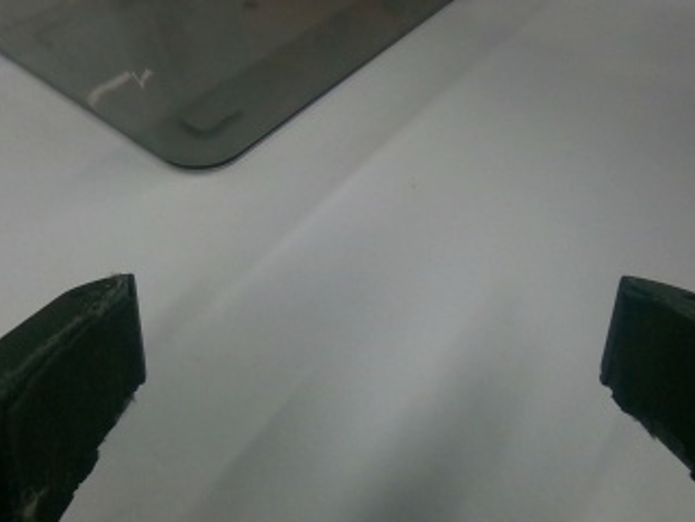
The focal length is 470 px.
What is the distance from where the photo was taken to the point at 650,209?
183mm

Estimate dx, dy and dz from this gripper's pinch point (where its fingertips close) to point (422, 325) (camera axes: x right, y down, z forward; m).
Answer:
(0.017, 0.014, 0.035)

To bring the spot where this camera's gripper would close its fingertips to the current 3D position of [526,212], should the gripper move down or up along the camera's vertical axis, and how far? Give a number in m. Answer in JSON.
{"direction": "up", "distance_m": 0.025}

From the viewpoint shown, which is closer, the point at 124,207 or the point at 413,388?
the point at 413,388

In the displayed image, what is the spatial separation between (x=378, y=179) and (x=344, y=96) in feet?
0.178

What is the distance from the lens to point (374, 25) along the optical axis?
25.1 centimetres

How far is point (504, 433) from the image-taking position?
130 mm

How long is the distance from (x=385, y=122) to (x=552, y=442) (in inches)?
5.45

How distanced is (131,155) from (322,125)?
80 millimetres

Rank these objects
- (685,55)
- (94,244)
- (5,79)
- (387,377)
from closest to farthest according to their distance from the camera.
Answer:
(387,377) → (94,244) → (5,79) → (685,55)

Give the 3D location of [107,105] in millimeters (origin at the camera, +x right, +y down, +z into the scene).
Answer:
(-105, -68, 201)

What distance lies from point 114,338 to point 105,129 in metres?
0.150

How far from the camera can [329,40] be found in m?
0.240

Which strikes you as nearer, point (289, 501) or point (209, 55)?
point (289, 501)

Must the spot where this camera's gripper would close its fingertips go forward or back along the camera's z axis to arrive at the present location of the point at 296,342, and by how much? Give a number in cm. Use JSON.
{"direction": "forward", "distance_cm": 2.9}

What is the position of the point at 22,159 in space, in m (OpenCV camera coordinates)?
(-0.129, -0.040, 0.180)

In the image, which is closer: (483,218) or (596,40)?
(483,218)

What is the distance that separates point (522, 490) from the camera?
122 mm

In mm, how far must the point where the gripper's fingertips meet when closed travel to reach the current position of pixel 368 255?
51

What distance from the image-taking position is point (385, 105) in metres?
0.213

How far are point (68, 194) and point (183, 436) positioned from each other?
105mm

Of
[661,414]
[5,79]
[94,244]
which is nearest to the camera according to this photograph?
[661,414]

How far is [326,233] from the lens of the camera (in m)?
0.167

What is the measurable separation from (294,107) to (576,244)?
0.416ft

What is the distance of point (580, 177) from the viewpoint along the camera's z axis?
0.192 metres

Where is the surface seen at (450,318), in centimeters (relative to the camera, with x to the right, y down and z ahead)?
(3.2, 1.8, 15.0)

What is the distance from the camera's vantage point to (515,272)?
0.162 meters
